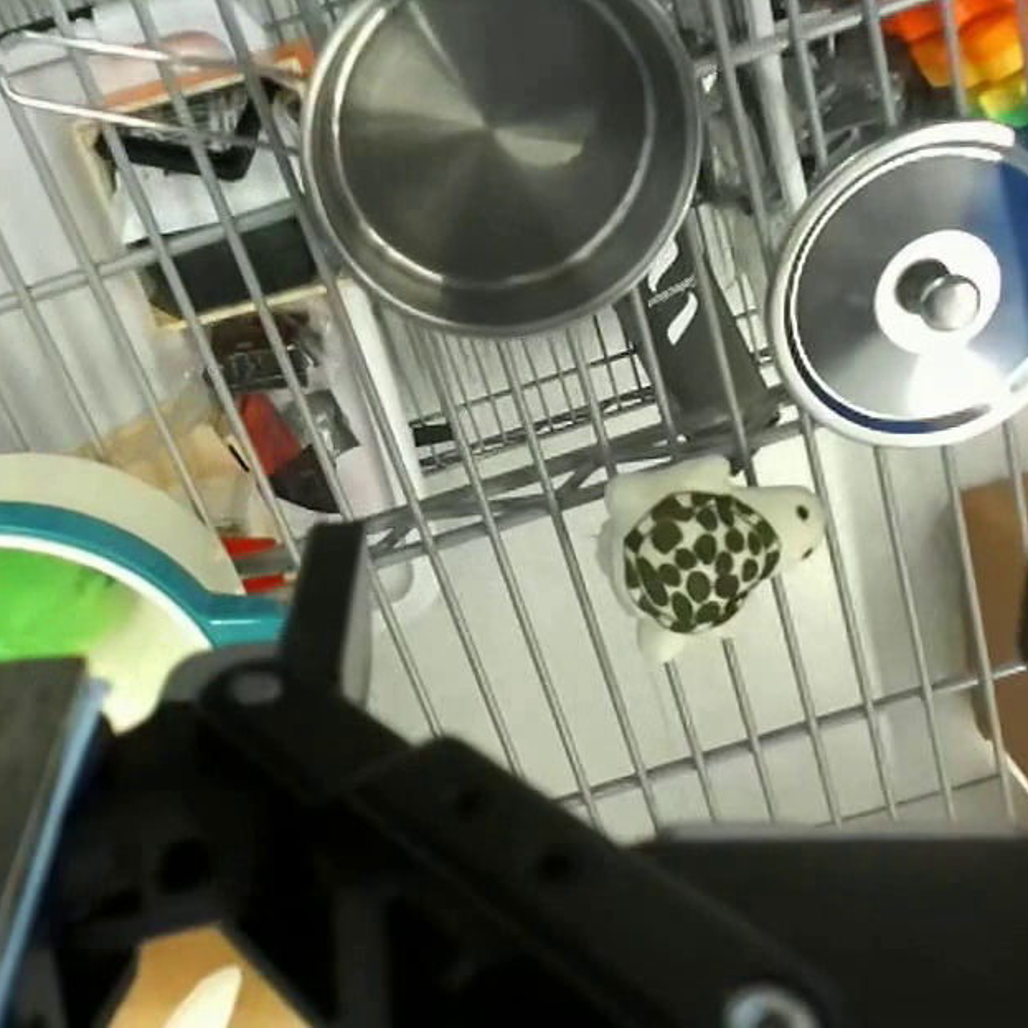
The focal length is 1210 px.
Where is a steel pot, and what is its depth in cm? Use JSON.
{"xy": [502, 136], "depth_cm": 31.9}
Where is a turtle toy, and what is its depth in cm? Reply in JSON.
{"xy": [700, 563], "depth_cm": 35.9}
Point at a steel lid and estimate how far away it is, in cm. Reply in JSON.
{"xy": [933, 286], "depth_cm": 35.1}
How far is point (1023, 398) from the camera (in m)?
0.373
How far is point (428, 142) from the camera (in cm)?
31.9
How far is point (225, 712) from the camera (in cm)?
11.1
